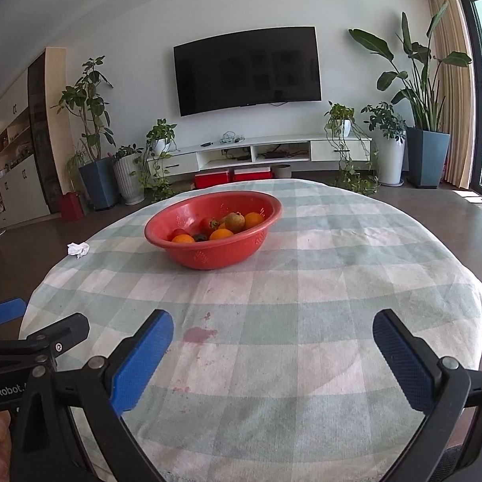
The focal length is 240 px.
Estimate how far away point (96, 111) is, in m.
1.746
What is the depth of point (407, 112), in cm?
188.3
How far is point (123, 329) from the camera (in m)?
0.220
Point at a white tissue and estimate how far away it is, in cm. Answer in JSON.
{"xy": [78, 250], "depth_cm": 35.4}
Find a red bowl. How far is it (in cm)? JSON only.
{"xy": [186, 214], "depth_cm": 39.1}
